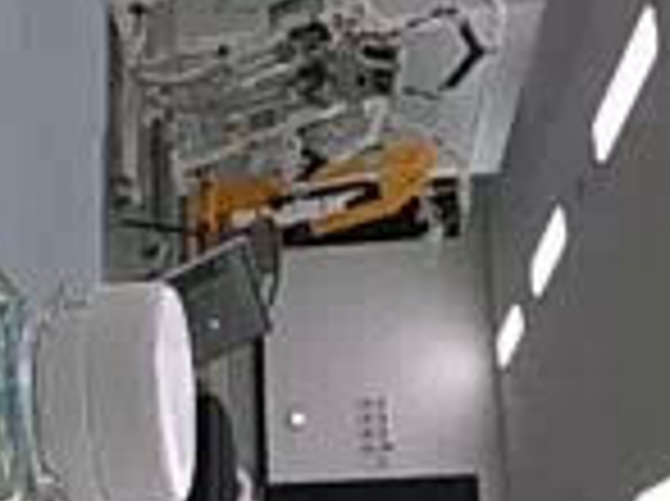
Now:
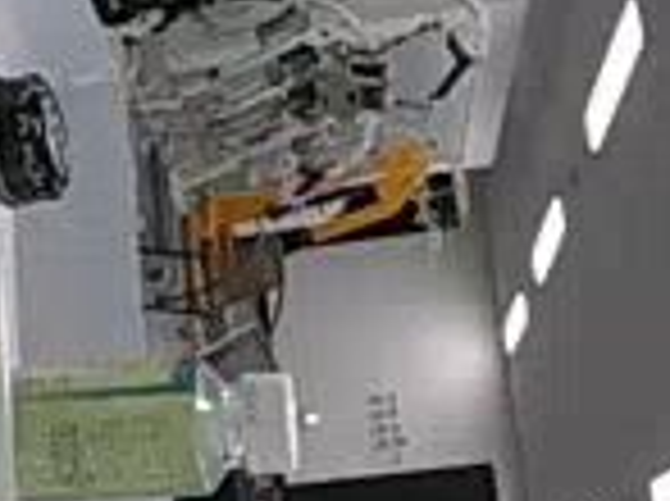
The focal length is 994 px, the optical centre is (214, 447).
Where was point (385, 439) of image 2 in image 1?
[371, 444]
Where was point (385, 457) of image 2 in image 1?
[370, 462]
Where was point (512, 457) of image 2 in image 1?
[498, 471]
